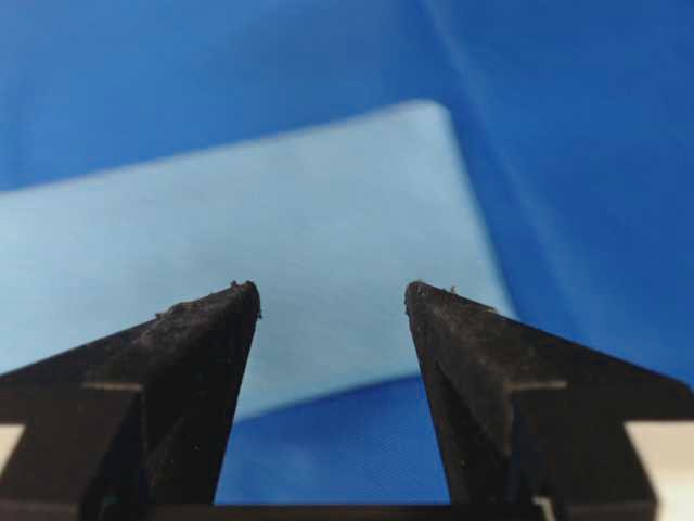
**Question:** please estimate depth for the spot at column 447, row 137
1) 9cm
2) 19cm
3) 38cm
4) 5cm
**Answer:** 3) 38cm

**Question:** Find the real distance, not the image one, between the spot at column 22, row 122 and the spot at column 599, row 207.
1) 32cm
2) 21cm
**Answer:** 1) 32cm

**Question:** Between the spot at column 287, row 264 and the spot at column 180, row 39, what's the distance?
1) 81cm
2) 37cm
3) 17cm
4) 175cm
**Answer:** 3) 17cm

